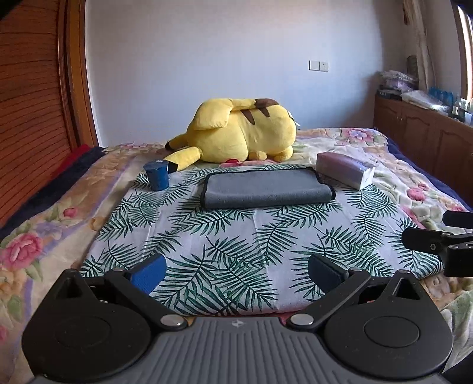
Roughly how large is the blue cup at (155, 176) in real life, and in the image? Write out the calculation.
Actual size ≈ 7.9 cm
Endpoints: (155, 160), (156, 191)
Apparent size = √((156 − 155)² + (191 − 160)²) = 31 px
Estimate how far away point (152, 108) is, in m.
1.534
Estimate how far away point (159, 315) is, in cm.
6.2
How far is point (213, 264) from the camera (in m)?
0.321
